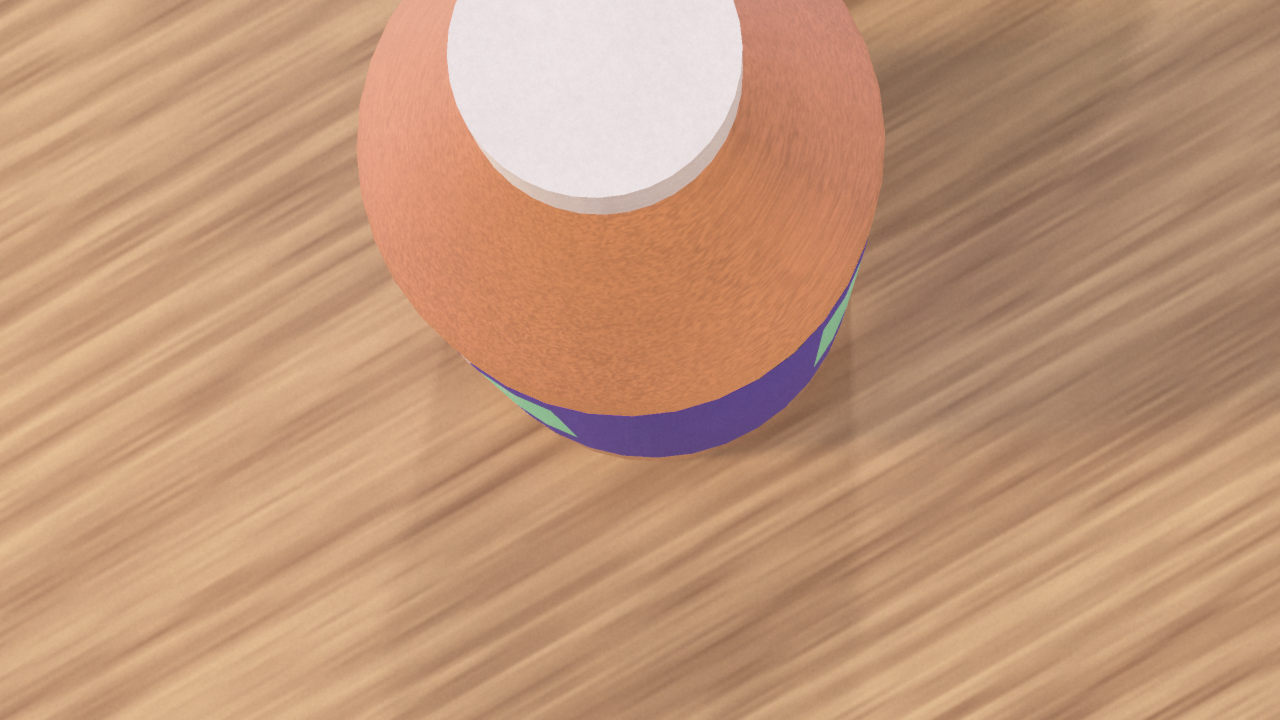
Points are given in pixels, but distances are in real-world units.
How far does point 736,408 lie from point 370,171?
0.245ft

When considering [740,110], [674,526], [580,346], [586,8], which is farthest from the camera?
[674,526]

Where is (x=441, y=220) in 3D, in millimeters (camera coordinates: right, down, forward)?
(-23, -16, 344)

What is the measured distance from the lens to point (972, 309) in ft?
1.627

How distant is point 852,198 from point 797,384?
3.98 inches

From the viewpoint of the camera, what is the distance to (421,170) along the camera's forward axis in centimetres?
34.4

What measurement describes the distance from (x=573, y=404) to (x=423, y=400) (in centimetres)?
13.5

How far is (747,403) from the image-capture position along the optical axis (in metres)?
0.412

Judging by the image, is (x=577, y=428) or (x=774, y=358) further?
(x=577, y=428)

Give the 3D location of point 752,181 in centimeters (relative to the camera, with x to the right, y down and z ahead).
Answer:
(1.3, -2.0, 33.3)

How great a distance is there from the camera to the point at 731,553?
1.621 ft

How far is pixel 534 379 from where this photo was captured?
14.09 inches

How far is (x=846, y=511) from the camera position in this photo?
0.494 metres

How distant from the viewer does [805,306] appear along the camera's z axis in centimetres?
35.7

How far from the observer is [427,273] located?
35.4 cm

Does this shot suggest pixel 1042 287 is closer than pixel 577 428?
No

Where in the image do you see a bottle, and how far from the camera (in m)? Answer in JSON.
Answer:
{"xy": [627, 202], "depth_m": 0.308}
